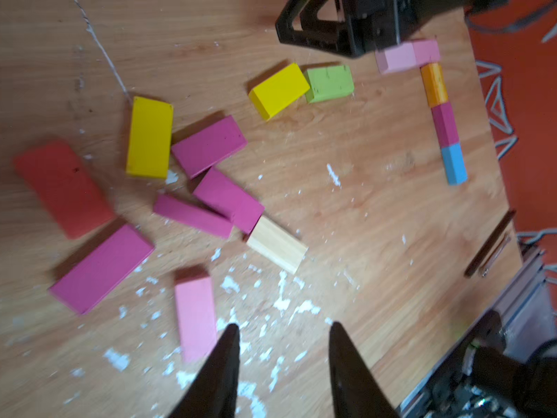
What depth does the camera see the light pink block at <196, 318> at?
~196 millimetres.

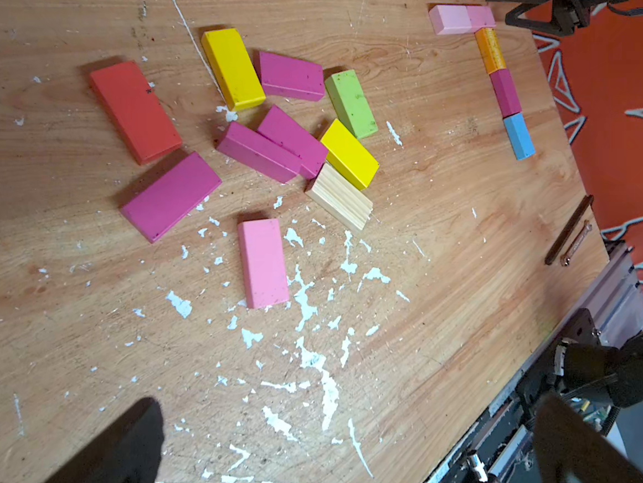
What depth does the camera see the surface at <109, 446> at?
~84 millimetres.

